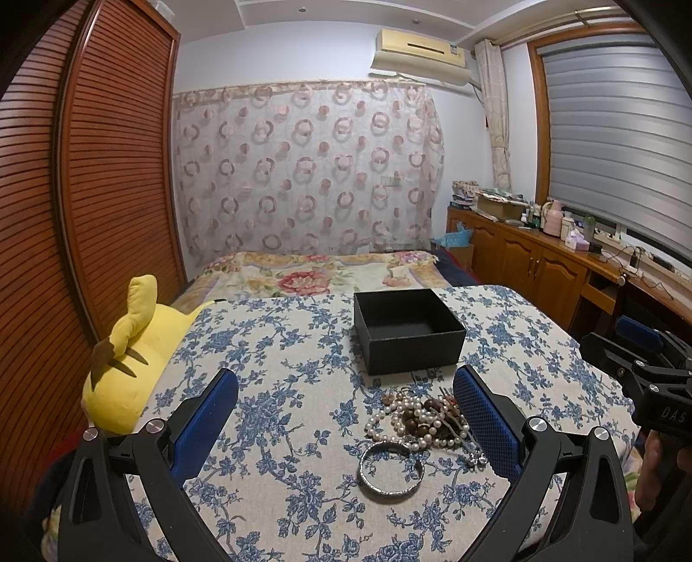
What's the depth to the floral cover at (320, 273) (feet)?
4.5
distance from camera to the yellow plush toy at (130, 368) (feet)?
1.3
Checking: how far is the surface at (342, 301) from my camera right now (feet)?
1.7
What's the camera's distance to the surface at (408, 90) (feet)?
5.7
